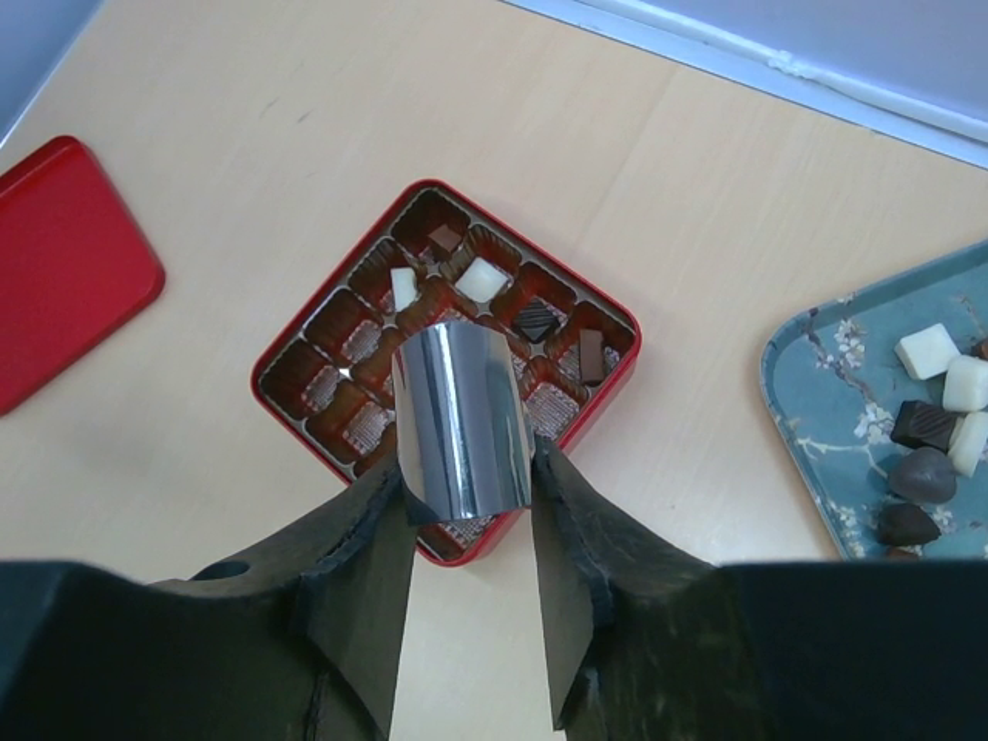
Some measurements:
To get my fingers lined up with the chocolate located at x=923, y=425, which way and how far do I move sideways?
right 25.3 cm
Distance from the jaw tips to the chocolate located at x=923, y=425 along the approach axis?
~11.9 cm
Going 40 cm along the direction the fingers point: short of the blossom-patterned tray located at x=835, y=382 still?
no
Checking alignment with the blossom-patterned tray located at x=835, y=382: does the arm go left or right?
right
